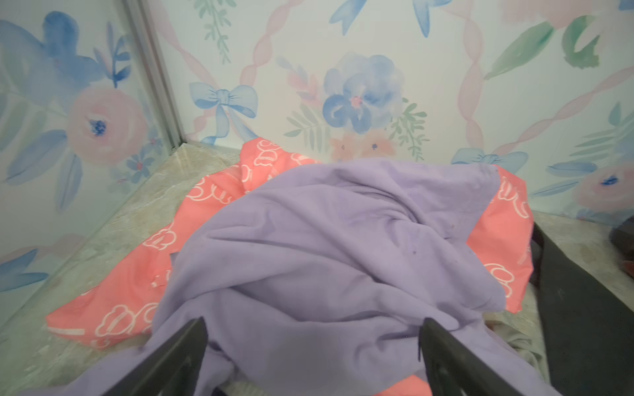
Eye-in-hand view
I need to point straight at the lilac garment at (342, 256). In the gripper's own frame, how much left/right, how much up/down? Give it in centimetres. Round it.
right by 3 cm / down by 4 cm
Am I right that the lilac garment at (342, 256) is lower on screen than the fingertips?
no
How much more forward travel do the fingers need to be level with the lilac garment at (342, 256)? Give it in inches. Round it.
about 3 in
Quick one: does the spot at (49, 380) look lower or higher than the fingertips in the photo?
lower
